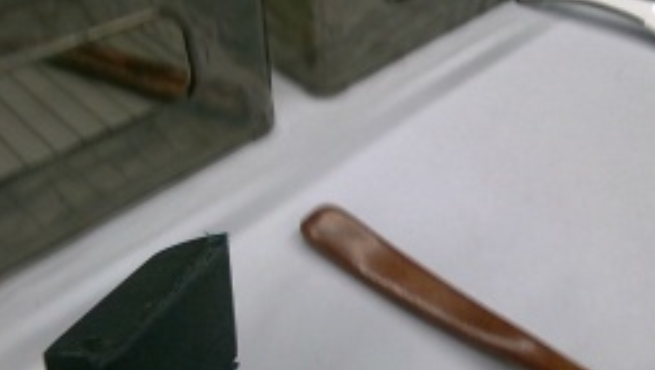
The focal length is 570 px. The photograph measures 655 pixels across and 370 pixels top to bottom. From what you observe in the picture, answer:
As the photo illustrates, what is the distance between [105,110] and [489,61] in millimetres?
166

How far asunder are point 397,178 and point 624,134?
0.101 m

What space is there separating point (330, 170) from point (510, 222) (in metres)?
0.068

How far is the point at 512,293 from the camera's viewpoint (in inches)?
6.68

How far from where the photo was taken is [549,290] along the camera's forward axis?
170 millimetres

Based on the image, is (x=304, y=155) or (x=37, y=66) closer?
(x=304, y=155)

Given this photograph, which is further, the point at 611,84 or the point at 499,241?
the point at 611,84

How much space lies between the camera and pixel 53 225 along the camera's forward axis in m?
0.181

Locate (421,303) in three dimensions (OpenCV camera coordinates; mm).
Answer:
(28, 35, 162)

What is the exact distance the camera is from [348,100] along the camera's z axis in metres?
0.243

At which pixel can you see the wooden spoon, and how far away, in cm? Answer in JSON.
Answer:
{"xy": [478, 319], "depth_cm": 15.5}

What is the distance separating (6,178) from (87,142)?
0.074ft

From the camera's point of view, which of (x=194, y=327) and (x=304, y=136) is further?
(x=304, y=136)

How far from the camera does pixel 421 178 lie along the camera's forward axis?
20.7cm

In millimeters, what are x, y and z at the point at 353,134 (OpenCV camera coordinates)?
(11, -20, 227)

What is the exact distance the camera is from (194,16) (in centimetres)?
17.7

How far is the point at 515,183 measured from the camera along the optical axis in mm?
205

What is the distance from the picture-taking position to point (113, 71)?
243mm
